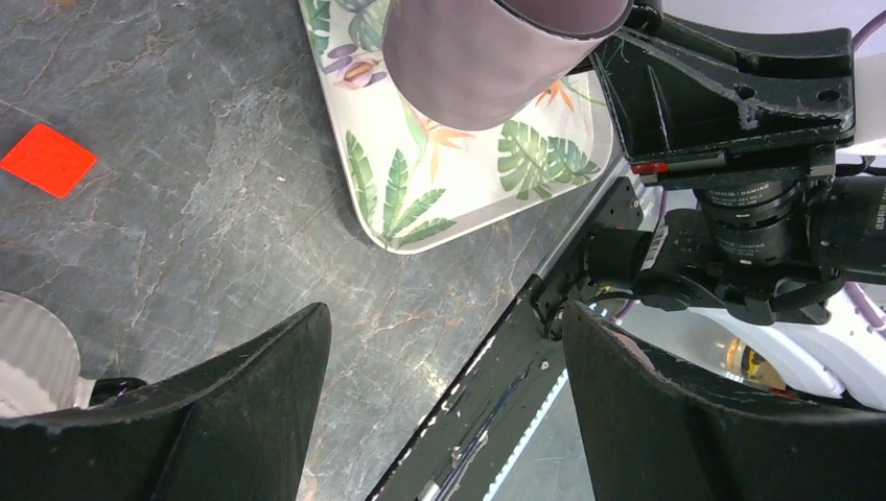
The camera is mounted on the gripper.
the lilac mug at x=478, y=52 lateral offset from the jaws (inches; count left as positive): -0.5
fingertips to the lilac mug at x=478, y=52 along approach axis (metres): 0.087
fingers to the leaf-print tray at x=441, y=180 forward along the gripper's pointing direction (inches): 7.6
